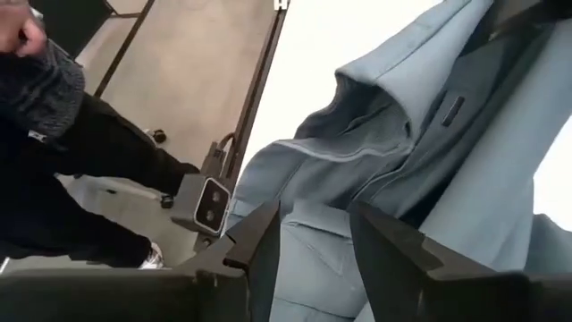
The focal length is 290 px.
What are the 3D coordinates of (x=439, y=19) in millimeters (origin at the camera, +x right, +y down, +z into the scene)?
(71, -68, 135)

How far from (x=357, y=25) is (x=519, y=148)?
27.7 cm

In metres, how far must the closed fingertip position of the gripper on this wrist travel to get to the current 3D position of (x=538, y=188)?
0.229

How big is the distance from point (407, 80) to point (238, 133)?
239 mm

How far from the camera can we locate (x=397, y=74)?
0.409ft

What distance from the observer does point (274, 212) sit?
0.297 ft

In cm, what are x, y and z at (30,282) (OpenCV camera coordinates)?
(-3.0, 1.4, 3.4)

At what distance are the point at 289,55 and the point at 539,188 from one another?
0.973 ft

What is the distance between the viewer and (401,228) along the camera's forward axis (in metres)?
0.079

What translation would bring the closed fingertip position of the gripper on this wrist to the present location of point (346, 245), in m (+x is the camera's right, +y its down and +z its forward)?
(0.029, 0.038, 0.089)

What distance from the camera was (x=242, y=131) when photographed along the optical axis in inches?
13.34

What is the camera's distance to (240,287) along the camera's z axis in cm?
5.1

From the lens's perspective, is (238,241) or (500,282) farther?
(238,241)

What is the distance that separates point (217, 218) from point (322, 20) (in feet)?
0.972

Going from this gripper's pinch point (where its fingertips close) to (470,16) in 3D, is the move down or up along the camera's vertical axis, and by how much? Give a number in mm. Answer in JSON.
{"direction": "up", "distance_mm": 89}

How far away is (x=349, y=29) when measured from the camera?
37.2 cm

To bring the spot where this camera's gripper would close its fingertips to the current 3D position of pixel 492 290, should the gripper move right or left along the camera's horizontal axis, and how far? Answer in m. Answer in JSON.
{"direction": "right", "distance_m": 0.019}

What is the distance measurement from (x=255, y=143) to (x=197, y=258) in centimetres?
26.8

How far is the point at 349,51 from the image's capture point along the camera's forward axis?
13.96 inches

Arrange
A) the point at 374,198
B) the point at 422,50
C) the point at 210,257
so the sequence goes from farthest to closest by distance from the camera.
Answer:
the point at 374,198 → the point at 422,50 → the point at 210,257

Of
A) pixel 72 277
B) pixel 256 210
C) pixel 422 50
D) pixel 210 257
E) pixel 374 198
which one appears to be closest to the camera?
pixel 72 277

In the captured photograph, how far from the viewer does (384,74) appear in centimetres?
12.3

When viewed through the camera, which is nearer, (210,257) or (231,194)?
(210,257)

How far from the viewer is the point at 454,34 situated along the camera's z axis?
13.6 cm

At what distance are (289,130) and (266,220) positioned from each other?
9.74 inches

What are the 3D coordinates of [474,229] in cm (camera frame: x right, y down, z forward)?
(10.2, 3.7, 15.7)

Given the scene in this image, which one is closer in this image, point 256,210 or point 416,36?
point 256,210
